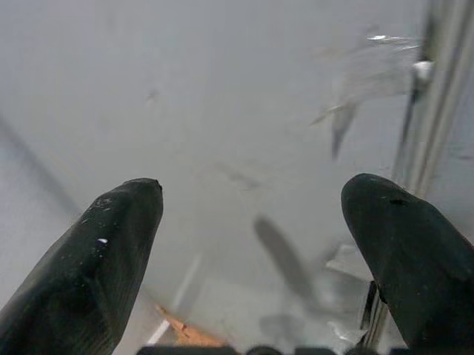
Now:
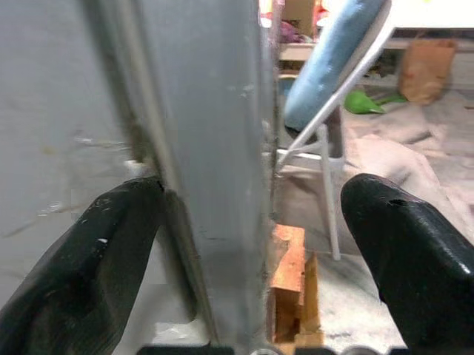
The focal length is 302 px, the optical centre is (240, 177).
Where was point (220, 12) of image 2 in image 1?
out of view
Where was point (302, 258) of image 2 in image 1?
hidden
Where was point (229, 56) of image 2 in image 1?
out of view
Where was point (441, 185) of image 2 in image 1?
out of view
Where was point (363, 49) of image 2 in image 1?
out of view
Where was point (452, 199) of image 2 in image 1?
out of view
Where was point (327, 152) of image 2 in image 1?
out of view
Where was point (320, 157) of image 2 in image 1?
out of view
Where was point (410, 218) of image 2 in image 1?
on the gripper
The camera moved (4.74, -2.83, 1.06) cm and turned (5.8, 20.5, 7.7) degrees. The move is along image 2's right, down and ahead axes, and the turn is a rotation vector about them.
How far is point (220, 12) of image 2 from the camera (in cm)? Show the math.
Same point in image 1: out of view, so can't triangulate
Depth ≈ 6.5 cm
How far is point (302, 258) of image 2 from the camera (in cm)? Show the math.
Same point in image 1: hidden, so can't triangulate
Depth ≈ 79.9 cm
